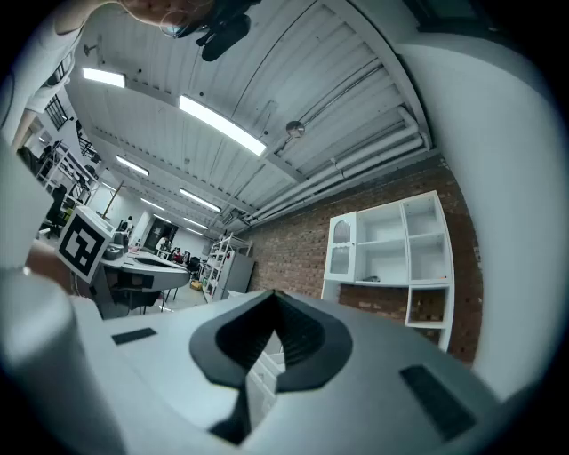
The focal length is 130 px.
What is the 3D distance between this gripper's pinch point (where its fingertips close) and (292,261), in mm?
2069

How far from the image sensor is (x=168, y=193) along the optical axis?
3.67 metres

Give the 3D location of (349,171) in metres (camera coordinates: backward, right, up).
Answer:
(-1.483, 0.879, 0.685)

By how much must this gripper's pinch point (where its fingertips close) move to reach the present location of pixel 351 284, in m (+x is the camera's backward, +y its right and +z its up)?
(-1.122, 0.760, -0.555)

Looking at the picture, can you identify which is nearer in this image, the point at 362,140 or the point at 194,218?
the point at 362,140

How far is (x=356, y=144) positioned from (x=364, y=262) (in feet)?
4.94

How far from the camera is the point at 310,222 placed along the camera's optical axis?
7.081 feet

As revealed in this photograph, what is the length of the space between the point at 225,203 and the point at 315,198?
2.68 metres

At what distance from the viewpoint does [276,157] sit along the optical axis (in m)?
1.98

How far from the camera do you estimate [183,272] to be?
0.19 m

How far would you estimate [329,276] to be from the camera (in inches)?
45.37

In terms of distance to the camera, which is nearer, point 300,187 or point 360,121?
point 360,121

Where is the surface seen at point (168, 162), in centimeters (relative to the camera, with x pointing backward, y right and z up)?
(-245.3, -259.5, 151.0)

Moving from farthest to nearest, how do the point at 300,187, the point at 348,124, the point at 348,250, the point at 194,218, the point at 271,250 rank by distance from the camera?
the point at 194,218
the point at 271,250
the point at 300,187
the point at 348,124
the point at 348,250

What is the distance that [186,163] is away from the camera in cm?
246.0

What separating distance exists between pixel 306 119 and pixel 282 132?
14.79 inches

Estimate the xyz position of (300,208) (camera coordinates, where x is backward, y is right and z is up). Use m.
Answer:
(-2.537, 0.422, 0.343)

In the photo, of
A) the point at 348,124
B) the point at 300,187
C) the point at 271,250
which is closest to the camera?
the point at 348,124

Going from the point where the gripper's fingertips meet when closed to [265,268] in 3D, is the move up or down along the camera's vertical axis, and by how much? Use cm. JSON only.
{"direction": "down", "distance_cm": 80.9}

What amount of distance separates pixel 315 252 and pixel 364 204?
910 mm

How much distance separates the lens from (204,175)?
2.76 m

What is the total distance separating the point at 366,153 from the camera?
1.19 metres

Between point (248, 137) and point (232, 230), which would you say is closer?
point (248, 137)

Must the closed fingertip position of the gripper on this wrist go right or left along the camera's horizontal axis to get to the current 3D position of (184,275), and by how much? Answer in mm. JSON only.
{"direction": "left", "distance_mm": 152}

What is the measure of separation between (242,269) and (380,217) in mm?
2628

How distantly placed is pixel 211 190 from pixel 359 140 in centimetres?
316.1

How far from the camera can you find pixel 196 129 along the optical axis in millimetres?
1676
